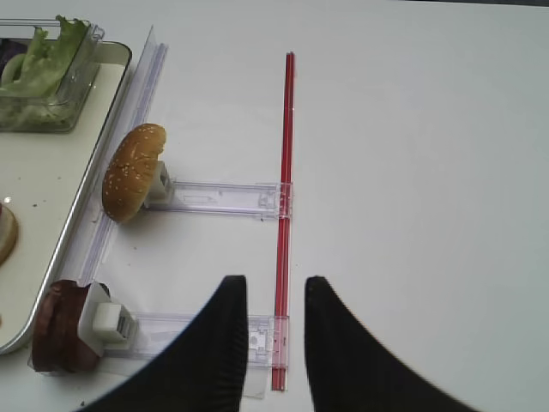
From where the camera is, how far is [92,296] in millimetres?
288

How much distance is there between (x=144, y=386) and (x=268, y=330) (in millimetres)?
277

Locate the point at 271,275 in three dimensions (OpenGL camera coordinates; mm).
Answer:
(-5, -71, -361)

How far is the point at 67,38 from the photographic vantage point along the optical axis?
1.478 feet

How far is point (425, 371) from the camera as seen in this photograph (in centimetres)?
31.9

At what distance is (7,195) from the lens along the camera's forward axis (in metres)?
0.399

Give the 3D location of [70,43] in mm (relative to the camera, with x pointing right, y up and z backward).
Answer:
(-220, 160, -450)

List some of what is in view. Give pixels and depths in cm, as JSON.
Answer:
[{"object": "small white block", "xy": [105, 319], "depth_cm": 29.0}, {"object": "red strip", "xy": [286, 172], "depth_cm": 42.6}, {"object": "meat patties", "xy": [57, 337], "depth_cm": 27.5}]

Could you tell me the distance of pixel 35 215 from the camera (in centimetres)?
38.7

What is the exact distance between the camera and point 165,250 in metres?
0.372

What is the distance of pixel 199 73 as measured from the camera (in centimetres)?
50.9

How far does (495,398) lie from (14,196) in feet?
1.453

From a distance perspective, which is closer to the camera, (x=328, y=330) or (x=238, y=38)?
(x=328, y=330)

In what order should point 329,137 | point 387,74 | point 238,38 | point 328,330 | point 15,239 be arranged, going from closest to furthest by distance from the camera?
1. point 328,330
2. point 15,239
3. point 329,137
4. point 387,74
5. point 238,38

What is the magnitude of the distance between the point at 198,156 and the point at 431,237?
9.54 inches

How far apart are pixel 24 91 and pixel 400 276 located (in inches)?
15.95

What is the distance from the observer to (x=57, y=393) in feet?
0.994

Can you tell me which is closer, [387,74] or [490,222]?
[490,222]
